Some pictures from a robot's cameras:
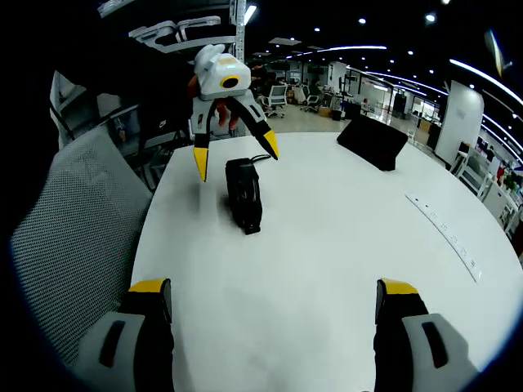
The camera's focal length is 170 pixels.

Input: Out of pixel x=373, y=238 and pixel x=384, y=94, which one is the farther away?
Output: pixel x=384, y=94
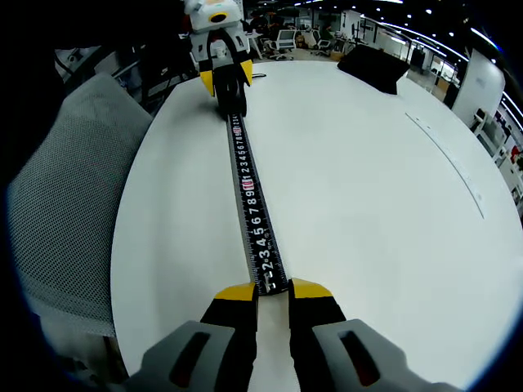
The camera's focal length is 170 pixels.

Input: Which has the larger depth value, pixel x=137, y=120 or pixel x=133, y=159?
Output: pixel x=137, y=120
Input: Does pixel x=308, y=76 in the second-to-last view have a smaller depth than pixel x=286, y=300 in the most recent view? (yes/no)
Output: no
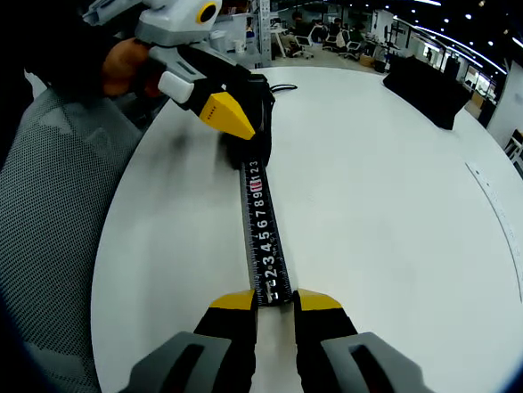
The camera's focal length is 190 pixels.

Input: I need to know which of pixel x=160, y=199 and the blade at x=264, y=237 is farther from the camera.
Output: pixel x=160, y=199
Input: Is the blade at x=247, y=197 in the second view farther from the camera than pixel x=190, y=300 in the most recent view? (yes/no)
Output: yes
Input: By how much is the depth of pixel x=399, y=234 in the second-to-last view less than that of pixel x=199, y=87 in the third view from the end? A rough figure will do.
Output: 56 millimeters
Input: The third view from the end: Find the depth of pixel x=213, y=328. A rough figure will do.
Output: 144 millimeters
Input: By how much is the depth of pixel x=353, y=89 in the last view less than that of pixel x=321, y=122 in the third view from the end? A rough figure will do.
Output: 3282 millimeters
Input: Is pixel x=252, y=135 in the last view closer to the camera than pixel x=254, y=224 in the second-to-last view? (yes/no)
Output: no
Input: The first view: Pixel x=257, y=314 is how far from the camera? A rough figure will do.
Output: 162 millimeters
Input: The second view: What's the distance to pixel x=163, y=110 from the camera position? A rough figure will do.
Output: 333 millimeters
